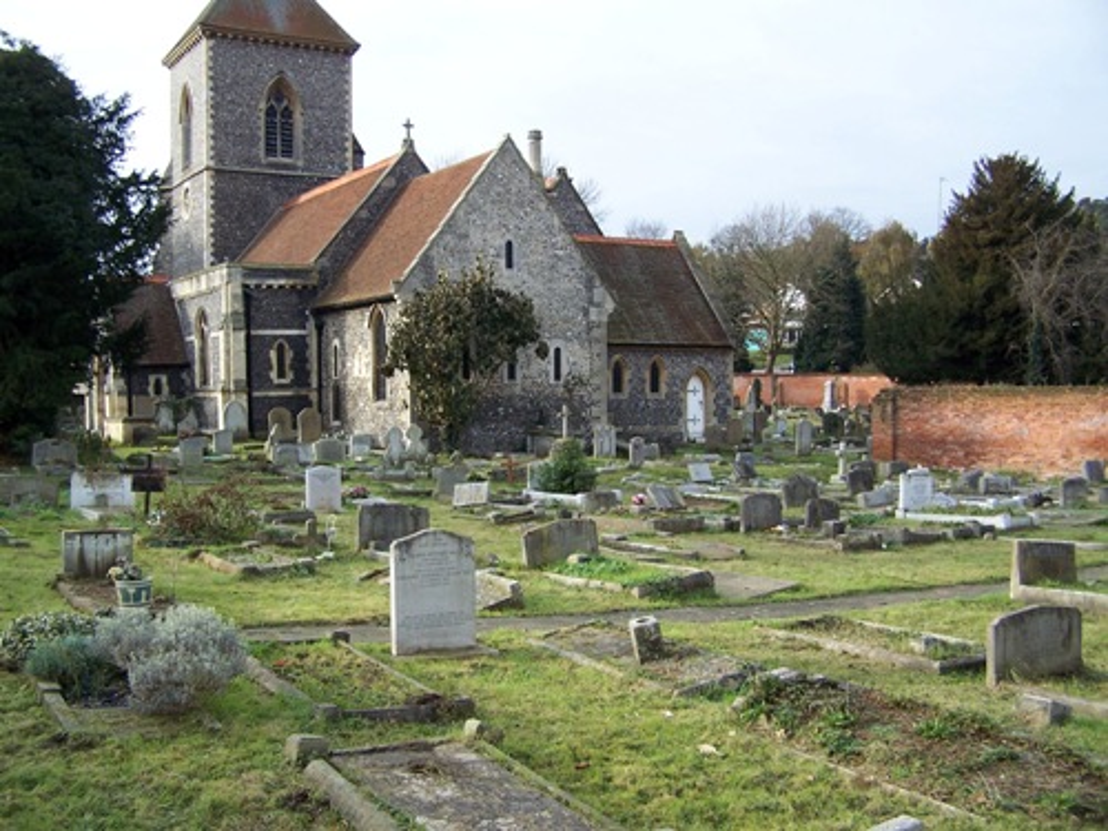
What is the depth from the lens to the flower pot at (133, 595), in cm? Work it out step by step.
Opposite edges: (115, 593), (152, 593)
Real size across the line of sight ≈ 33.8 cm
Size in pixels = 152 - 115 = 37 px
Focal length ≈ 1260 px
Depth = focal length × real size / size in pixels = 1260 × 33.8 / 37 = 1151.0 cm
